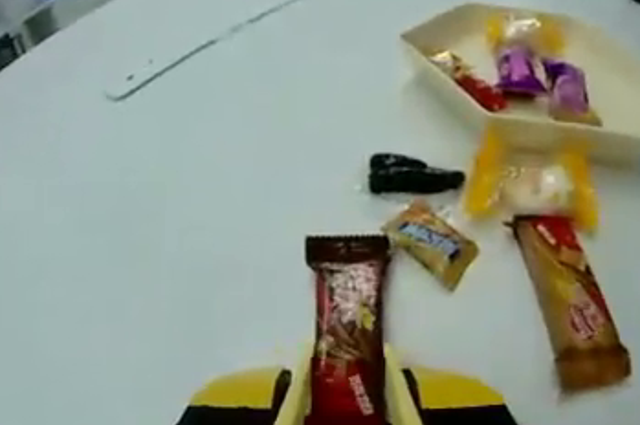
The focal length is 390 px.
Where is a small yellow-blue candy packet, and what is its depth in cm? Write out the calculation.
Location: (431, 240)
Edges: (398, 214), (466, 270)
Apparent size = √((466 − 398)² + (270 − 214)²) = 88 px
Real size ≈ 4.1 cm
Depth = focal length × real size ÷ apparent size = 390 × 4.1 ÷ 88 = 18.2 cm
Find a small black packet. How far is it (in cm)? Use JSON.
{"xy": [413, 173], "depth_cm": 19.8}
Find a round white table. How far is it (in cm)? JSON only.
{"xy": [92, 229], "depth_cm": 20.7}
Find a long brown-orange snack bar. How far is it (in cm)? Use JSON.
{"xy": [569, 303], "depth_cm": 13.5}
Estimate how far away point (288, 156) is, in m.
0.232
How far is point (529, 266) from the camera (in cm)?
15.8
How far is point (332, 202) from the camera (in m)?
0.203
